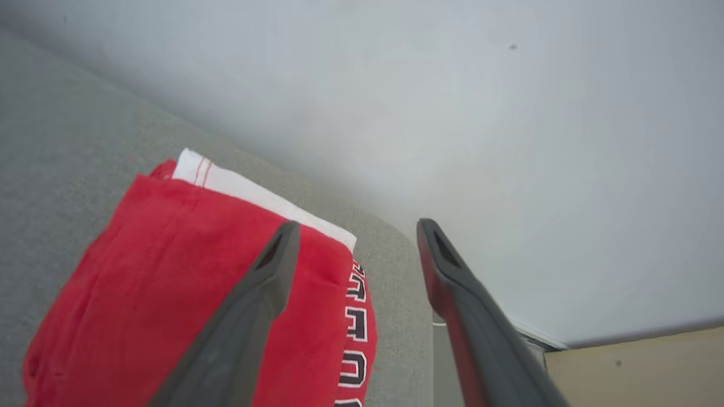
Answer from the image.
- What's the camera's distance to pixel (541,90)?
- 32.4 cm
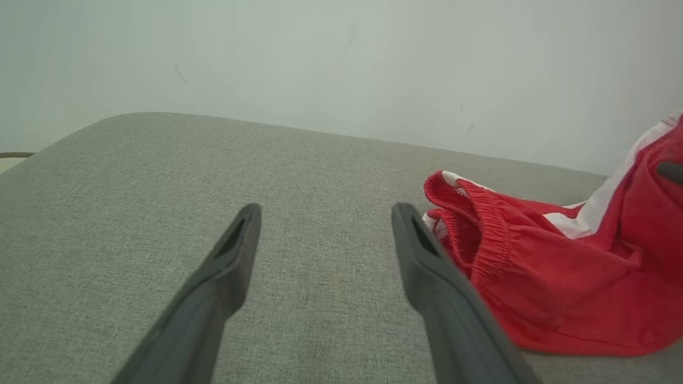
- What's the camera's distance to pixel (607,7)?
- 52.9 cm
